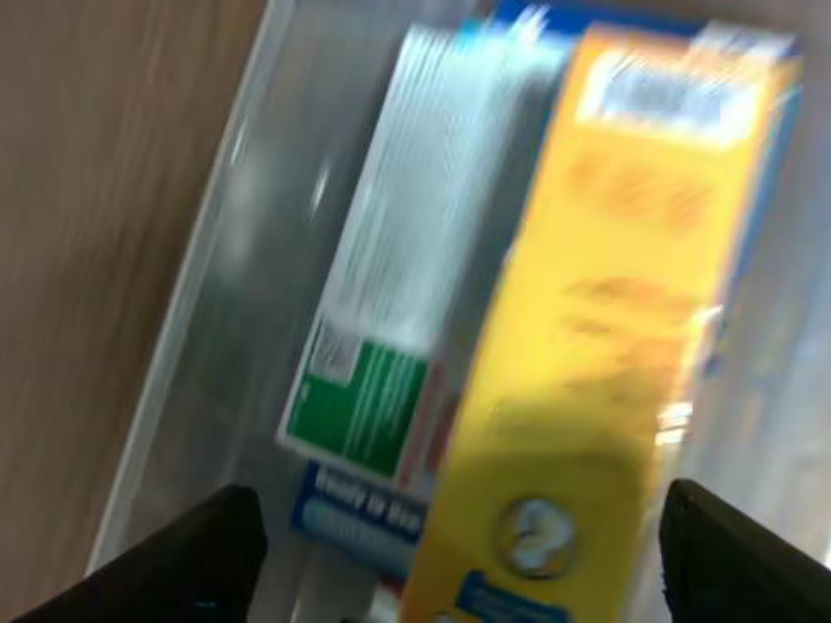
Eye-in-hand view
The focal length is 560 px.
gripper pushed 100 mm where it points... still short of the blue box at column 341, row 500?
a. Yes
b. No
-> b.
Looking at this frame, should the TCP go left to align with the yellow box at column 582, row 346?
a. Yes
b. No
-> b.
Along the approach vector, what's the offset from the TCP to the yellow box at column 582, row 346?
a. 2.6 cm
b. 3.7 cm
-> a.
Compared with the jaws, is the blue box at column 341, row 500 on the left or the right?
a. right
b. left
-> b.
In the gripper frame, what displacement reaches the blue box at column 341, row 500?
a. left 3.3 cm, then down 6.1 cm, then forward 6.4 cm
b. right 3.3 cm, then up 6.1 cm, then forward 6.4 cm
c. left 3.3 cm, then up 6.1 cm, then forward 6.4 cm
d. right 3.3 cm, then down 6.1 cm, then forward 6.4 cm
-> a.
